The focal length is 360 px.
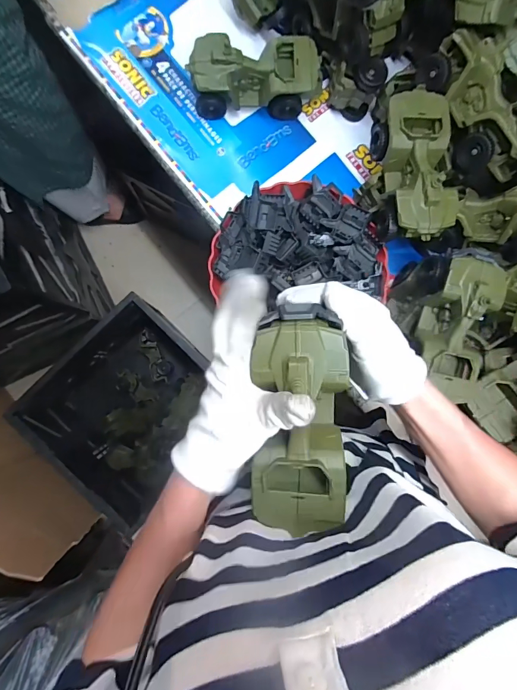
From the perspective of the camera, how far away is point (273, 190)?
1.692 ft

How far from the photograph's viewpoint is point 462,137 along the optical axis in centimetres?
47.5

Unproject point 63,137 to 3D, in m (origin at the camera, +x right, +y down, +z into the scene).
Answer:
(-0.423, -0.450, 0.784)

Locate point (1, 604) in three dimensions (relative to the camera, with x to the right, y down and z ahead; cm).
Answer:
(-53.8, 54.3, 75.9)

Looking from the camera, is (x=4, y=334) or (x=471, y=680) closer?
(x=471, y=680)

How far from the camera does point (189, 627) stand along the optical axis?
20.3 cm

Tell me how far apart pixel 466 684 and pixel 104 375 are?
1113mm

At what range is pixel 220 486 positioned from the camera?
305 mm

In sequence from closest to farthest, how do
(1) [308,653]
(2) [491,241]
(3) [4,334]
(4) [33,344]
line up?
(1) [308,653] → (2) [491,241] → (3) [4,334] → (4) [33,344]

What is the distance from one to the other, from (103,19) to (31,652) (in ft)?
3.439

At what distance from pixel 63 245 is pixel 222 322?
885 mm

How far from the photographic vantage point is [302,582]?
215 mm

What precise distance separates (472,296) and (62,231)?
40.73 inches

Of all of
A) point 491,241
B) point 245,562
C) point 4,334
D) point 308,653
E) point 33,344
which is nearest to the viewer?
point 308,653

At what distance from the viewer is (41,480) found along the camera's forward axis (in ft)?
2.872

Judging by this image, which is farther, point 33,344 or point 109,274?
point 109,274

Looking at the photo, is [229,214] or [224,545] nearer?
[224,545]

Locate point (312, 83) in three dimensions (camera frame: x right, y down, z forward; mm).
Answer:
(74, -360, 499)

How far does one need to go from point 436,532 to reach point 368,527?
5.8cm

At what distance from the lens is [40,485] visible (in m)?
0.865

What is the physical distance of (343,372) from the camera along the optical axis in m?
0.288

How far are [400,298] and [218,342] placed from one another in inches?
13.04

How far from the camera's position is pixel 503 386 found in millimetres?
473
